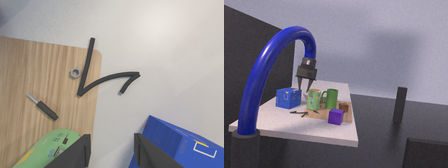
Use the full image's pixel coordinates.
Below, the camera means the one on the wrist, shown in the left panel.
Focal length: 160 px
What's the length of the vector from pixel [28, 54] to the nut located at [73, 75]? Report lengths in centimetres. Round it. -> That's roughly 7 cm.
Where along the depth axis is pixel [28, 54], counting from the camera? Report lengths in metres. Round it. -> Maybe 0.22 m.
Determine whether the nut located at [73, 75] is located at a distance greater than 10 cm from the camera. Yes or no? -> yes
